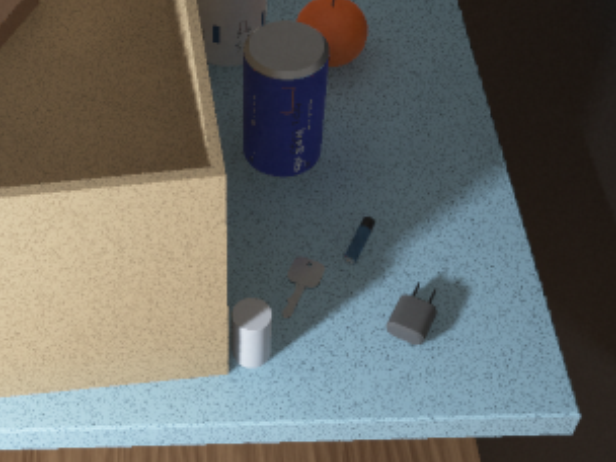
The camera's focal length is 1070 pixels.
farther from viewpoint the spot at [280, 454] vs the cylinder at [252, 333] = spot at [280, 454]
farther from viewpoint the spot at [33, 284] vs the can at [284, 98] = can at [284, 98]
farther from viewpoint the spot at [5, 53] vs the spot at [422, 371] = spot at [5, 53]
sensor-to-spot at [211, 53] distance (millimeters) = 958
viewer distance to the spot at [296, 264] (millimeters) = 839
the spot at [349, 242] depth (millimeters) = 859
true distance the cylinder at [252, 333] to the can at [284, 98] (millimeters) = 187
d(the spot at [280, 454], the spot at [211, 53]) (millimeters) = 650
